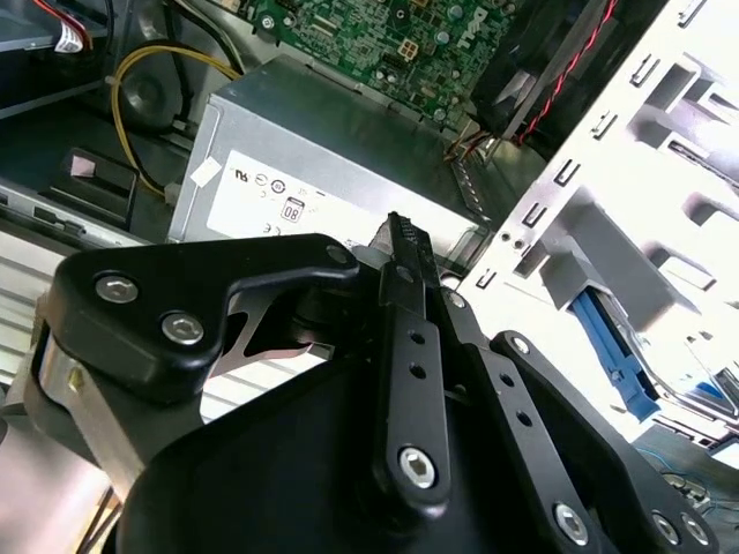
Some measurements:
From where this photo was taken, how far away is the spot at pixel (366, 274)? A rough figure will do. 5 in
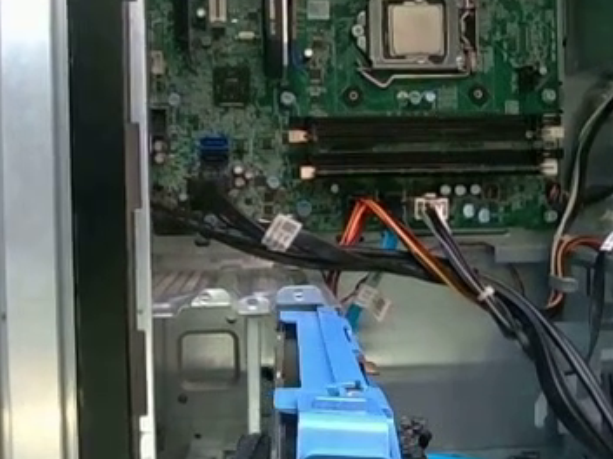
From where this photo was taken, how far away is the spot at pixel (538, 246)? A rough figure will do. 17 in
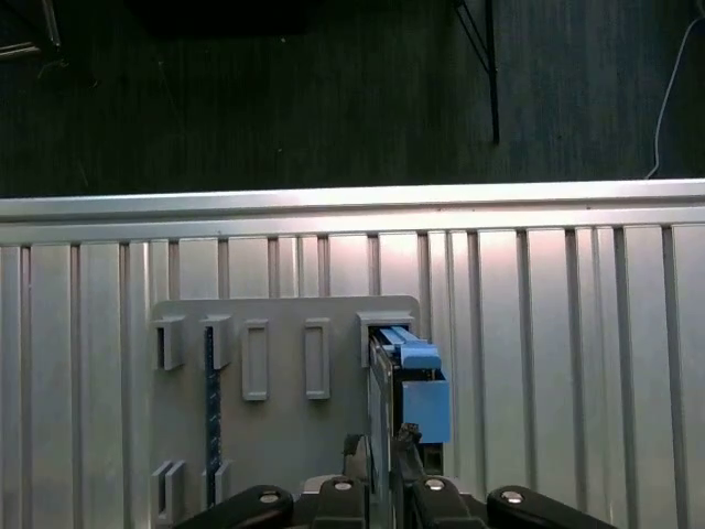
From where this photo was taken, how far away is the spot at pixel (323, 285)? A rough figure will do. 14 in
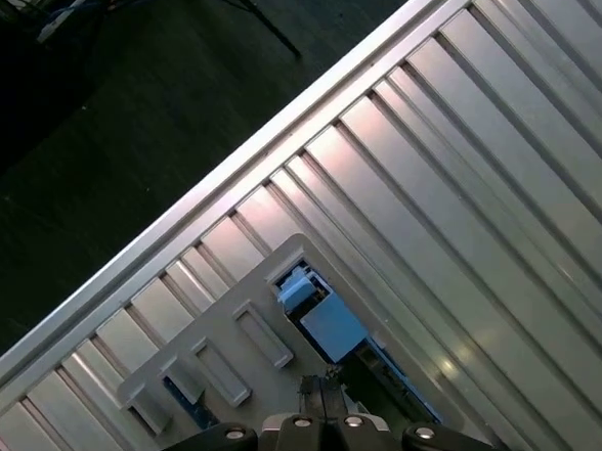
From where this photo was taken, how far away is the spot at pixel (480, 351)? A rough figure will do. 14 in
